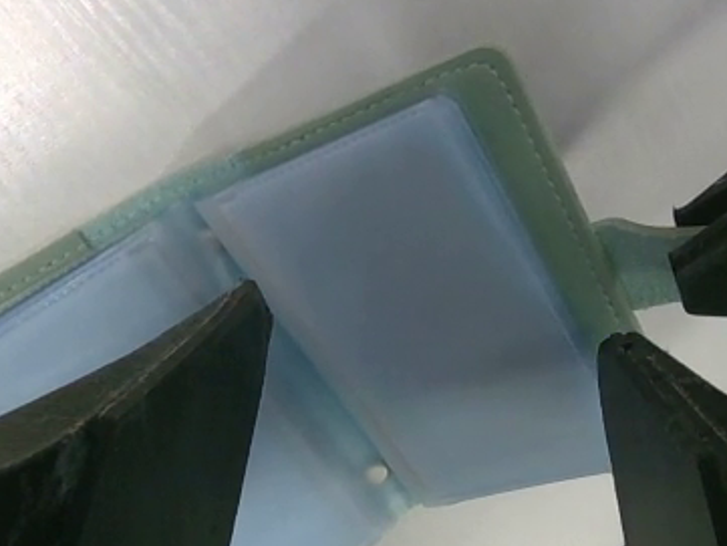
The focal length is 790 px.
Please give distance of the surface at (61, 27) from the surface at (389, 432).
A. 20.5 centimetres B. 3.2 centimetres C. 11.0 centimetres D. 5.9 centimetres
C. 11.0 centimetres
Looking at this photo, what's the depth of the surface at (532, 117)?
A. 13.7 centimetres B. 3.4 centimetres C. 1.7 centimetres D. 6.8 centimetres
A. 13.7 centimetres
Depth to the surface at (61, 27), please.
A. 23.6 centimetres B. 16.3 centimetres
B. 16.3 centimetres
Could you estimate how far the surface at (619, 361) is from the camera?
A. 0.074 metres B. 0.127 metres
B. 0.127 metres
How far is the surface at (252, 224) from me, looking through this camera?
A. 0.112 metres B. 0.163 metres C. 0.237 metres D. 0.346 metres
B. 0.163 metres
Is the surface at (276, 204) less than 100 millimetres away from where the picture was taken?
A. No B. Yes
A. No
